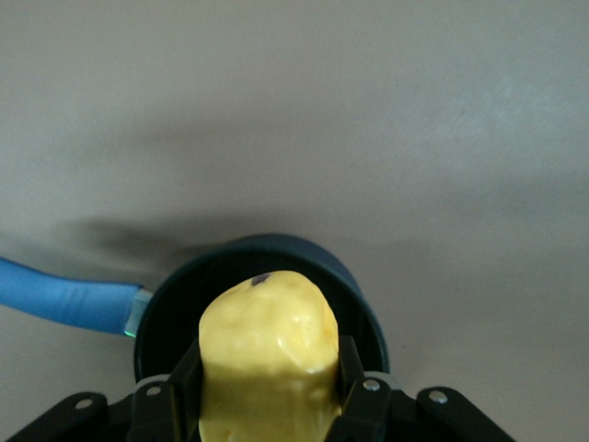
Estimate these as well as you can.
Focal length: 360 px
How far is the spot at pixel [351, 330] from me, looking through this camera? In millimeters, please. 277 millimeters
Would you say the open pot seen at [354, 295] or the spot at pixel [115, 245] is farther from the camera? The spot at pixel [115, 245]
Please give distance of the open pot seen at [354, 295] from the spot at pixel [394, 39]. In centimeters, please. 20.0 centimeters
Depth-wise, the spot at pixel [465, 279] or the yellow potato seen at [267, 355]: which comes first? The yellow potato seen at [267, 355]
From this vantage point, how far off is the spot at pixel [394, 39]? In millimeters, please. 275 millimeters
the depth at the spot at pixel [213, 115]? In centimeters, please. 29.3 centimeters
